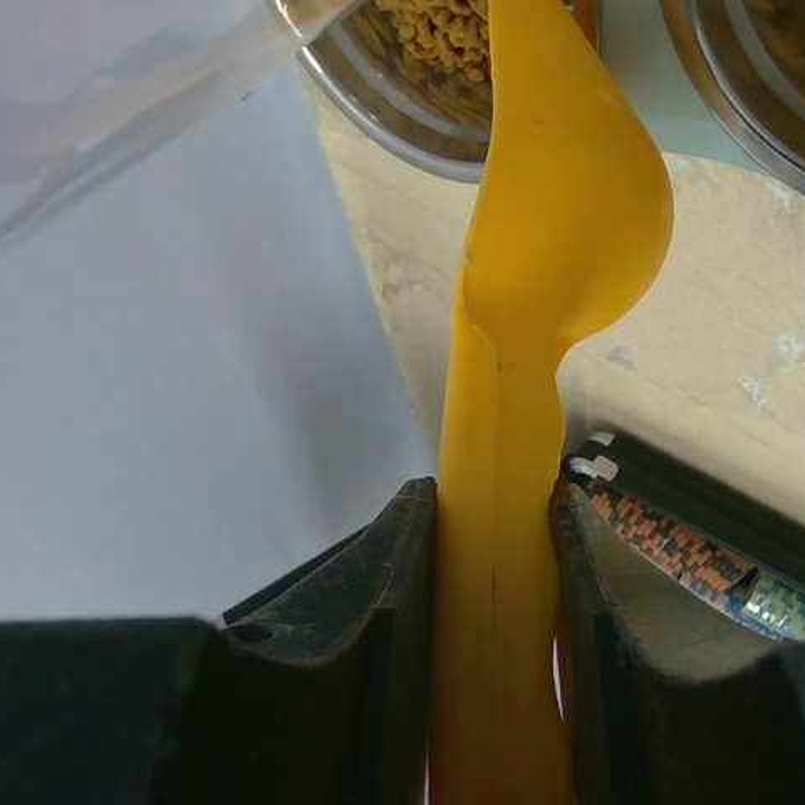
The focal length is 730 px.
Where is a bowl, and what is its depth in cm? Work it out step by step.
Pixel: (418, 108)
Edge pixels: (372, 139), (428, 63)
Size in the image = sqrt((428 - 372)^2 + (139 - 63)^2) = 94 px
Real size: about 3.4 cm
Distance = focal length * real size / size in the image = 730 * 3.4 / 94 = 26.4 cm
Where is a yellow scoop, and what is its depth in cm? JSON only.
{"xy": [571, 227], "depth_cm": 14.5}
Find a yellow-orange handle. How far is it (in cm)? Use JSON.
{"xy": [497, 730], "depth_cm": 10.7}
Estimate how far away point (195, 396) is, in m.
0.431
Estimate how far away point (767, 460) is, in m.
0.370
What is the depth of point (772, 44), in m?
0.182
